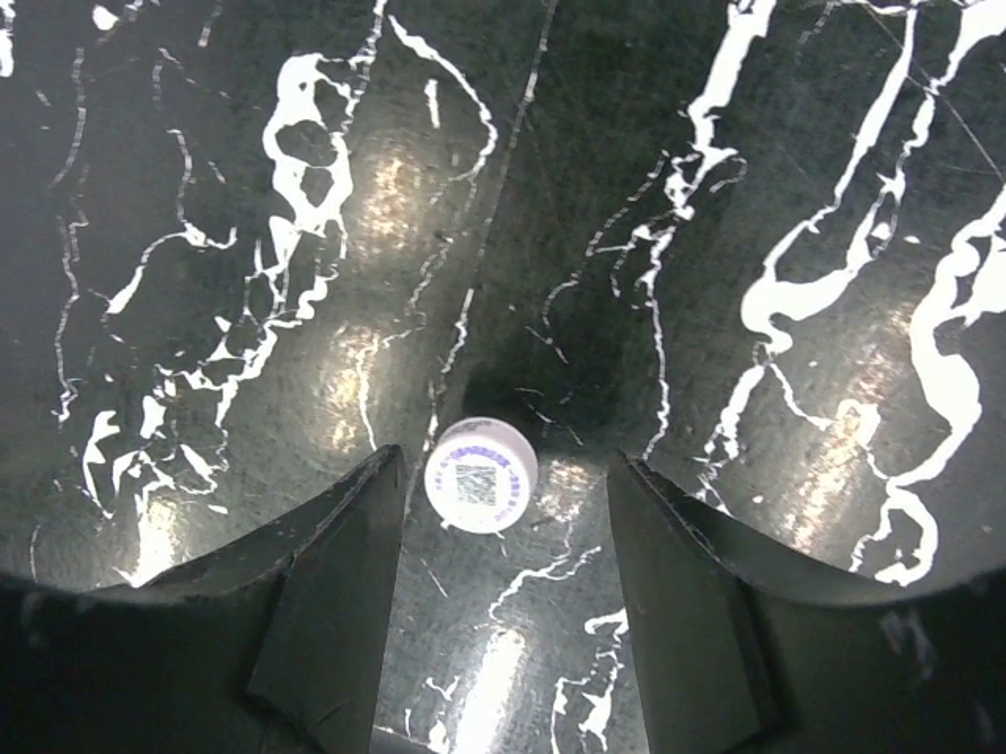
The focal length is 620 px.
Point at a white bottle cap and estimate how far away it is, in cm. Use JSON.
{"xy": [480, 479], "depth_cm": 16.5}
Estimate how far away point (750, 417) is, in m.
0.161
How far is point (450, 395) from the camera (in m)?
0.174
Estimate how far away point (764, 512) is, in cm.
16.8
